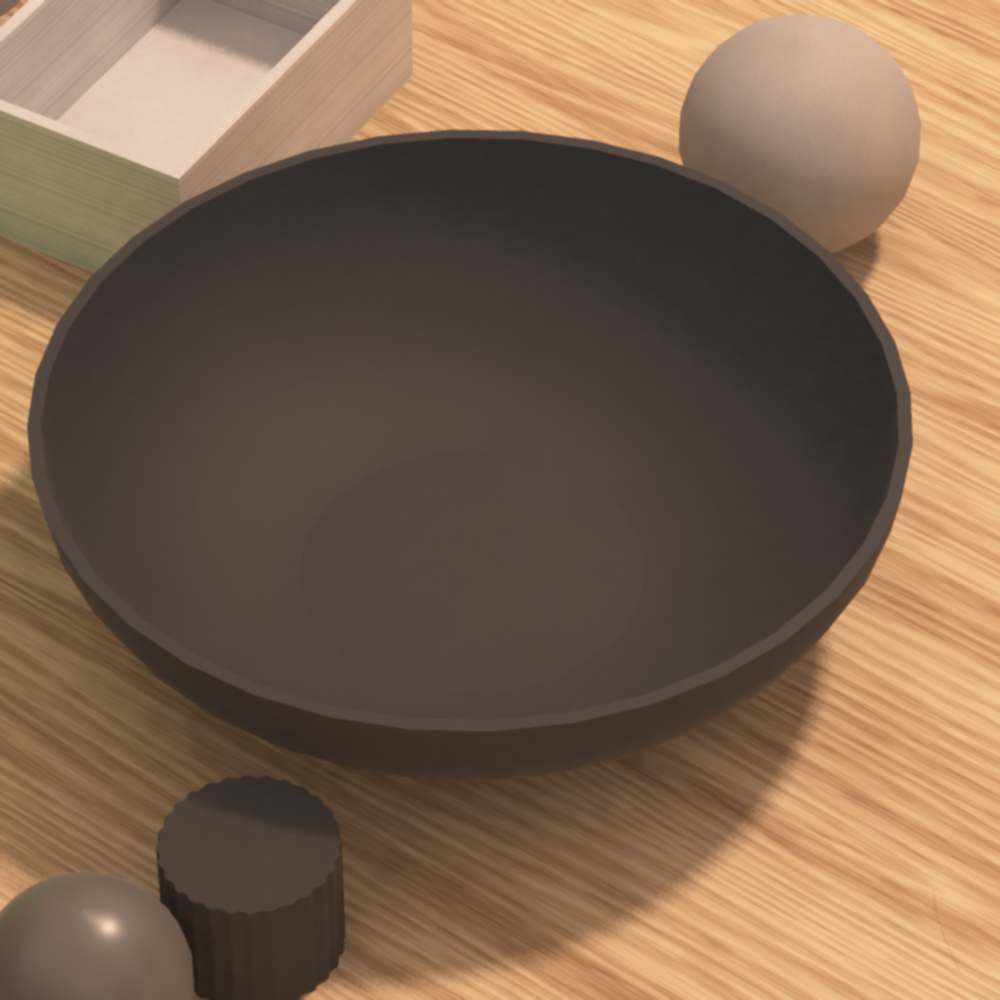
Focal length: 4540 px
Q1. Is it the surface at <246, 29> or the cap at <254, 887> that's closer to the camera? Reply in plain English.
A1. Closer: the cap at <254, 887>

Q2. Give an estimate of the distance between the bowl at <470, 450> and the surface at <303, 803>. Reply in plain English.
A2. Straight line: 13.7cm.

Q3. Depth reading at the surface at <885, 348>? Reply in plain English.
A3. The depth is 97.6cm.

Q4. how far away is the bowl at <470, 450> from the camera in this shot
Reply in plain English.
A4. Roughly 102.3cm from the viewpoint.

